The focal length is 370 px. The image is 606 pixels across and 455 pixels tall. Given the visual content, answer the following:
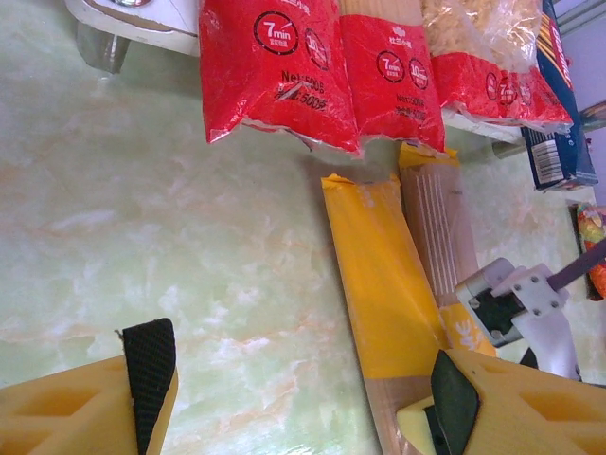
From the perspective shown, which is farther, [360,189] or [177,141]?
[360,189]

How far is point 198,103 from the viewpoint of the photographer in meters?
0.247

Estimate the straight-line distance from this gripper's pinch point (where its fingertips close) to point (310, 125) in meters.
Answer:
0.118

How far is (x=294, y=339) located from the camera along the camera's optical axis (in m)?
0.255

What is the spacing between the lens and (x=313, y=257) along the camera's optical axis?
279 mm

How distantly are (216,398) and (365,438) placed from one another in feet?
0.416

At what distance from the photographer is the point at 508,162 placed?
1.628 ft

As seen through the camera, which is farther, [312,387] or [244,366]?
[312,387]

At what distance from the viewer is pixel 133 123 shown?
22.0 cm

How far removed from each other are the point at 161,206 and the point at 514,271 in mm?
211

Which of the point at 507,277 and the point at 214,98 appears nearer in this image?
the point at 214,98

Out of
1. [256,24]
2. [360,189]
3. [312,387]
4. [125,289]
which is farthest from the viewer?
[360,189]

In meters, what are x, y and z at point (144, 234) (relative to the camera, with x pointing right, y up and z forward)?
(-0.091, -0.004, 0.212)

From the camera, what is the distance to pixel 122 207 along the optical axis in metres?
0.208

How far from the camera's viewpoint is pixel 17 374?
168mm

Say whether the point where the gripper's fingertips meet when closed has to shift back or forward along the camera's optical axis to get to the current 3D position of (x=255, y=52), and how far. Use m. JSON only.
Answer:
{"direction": "forward", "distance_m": 0.064}

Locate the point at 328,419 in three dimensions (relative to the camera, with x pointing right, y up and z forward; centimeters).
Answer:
(1.8, -13.5, 26.0)

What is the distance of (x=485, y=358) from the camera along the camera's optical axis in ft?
0.272

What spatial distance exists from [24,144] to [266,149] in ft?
0.471

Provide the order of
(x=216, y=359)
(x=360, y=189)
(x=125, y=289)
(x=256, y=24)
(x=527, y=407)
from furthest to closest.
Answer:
(x=360, y=189) → (x=216, y=359) → (x=125, y=289) → (x=256, y=24) → (x=527, y=407)

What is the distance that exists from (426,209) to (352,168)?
79 mm

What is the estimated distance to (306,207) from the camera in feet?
0.930

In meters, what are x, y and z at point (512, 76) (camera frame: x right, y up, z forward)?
(0.177, 0.127, 0.310)

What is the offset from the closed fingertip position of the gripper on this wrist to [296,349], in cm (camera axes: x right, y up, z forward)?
(-0.5, -5.4, 16.0)

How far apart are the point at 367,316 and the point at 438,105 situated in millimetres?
156

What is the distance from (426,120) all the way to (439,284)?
155 mm

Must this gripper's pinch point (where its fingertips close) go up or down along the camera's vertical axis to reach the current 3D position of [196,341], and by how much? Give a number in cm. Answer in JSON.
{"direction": "down", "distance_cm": 3.7}
